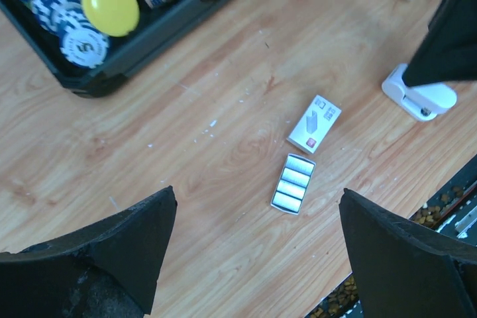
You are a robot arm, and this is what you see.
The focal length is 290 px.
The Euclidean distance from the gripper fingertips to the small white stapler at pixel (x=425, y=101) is 220 millimetres.
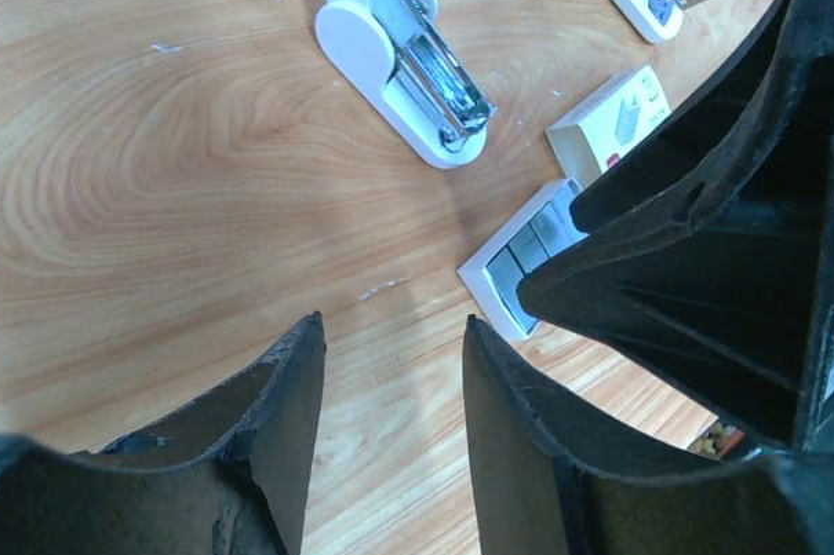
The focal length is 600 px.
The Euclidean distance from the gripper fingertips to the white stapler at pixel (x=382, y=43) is 77 millimetres.
